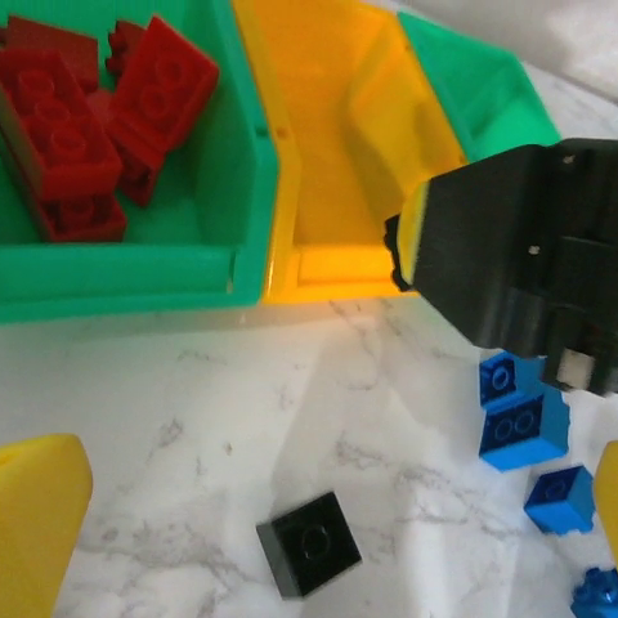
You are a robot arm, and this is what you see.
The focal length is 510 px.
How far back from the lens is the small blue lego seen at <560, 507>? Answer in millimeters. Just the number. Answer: 275
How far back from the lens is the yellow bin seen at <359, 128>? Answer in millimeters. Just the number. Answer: 351
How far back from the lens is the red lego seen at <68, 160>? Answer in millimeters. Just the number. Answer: 203
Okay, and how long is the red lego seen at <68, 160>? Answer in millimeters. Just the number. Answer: 68
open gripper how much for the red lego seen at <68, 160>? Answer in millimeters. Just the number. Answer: 35
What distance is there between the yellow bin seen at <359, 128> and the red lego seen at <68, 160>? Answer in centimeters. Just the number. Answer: 20.4
